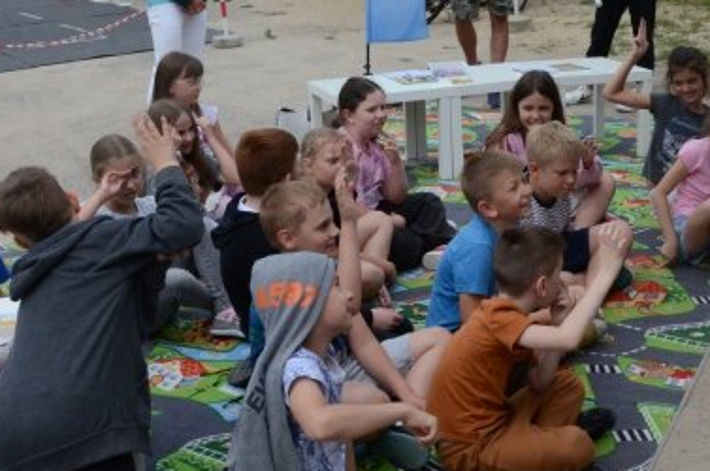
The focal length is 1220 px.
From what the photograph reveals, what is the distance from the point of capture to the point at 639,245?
5.92 meters

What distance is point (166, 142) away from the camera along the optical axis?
144 inches

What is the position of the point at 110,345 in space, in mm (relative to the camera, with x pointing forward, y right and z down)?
(3352, -640, 287)

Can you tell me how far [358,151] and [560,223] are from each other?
1.12 meters

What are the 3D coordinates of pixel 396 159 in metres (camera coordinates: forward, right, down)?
(5.79, 0.20, -0.36)

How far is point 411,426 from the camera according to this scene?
322 cm

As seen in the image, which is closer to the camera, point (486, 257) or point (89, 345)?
point (89, 345)

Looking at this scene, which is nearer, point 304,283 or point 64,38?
point 304,283

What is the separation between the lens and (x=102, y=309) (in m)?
3.36

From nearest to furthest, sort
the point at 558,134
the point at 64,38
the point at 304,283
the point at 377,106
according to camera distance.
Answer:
the point at 304,283 < the point at 558,134 < the point at 377,106 < the point at 64,38

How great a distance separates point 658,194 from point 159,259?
9.16ft

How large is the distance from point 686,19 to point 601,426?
9.19 m

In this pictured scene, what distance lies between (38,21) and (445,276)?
448 inches

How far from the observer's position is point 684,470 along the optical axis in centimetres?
384

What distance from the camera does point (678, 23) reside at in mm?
12168

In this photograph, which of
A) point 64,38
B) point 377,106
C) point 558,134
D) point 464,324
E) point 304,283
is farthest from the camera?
point 64,38

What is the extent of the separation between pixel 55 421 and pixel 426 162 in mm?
4584

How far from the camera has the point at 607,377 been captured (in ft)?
14.9

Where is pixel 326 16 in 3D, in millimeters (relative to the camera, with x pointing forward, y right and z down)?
(14312, -332, -2573)

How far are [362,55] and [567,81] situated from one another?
441cm

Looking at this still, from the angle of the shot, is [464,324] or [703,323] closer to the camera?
[464,324]

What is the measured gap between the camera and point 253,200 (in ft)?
15.1

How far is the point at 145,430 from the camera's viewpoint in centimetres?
342
